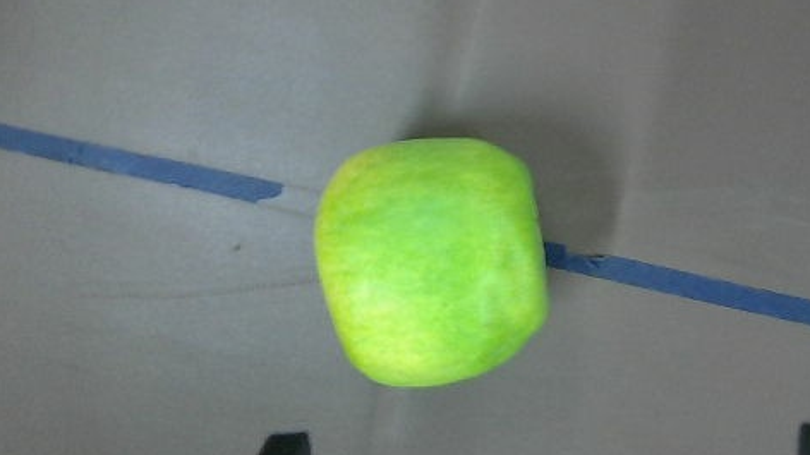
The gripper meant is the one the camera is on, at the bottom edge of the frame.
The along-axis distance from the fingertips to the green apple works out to 8.1 cm.
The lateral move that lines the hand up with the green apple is 3.1 cm left.
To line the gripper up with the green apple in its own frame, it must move 2.7 cm up.
